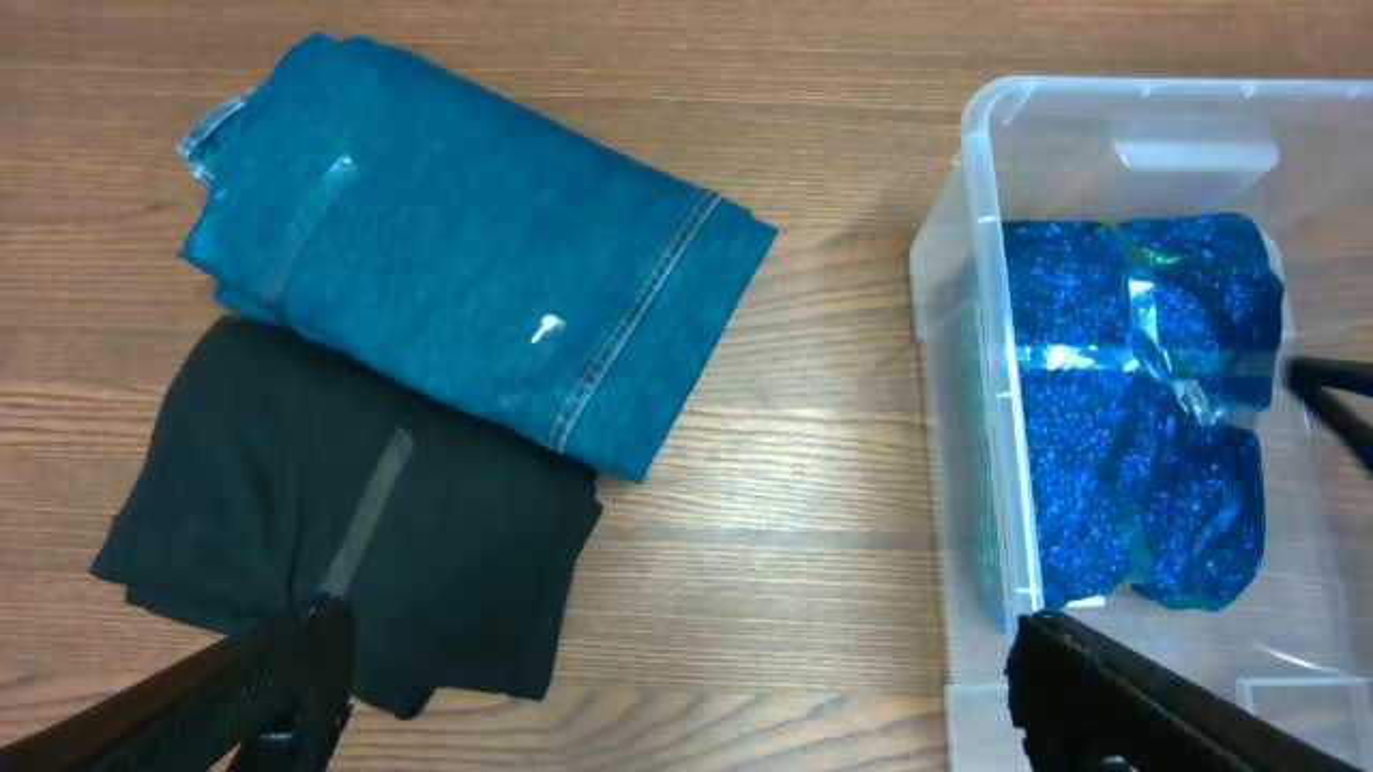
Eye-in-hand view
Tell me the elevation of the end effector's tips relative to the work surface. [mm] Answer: 318 mm
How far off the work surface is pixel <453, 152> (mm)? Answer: 56 mm
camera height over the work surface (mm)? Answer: 419 mm
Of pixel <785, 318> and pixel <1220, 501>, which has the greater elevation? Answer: pixel <1220, 501>
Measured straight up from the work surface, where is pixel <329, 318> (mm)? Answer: 50 mm
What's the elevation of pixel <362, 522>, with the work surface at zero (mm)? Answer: 41 mm
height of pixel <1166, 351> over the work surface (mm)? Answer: 68 mm
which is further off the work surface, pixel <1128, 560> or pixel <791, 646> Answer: pixel <1128, 560>
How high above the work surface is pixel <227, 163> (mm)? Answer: 71 mm
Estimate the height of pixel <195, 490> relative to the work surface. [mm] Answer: 46 mm
